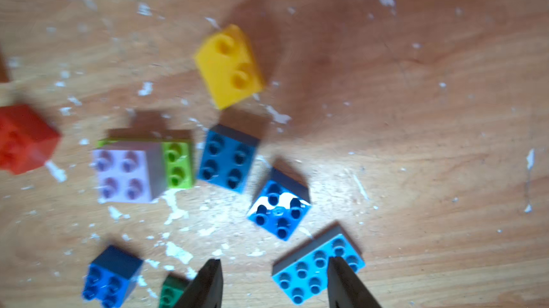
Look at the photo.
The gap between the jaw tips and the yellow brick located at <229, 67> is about 9.2 cm.
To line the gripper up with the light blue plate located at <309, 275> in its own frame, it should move 2.5 cm to the right and 6.5 cm down.
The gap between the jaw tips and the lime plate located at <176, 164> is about 9.3 cm.
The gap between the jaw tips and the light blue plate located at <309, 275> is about 8.1 cm.
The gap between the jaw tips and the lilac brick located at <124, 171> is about 10.0 cm.
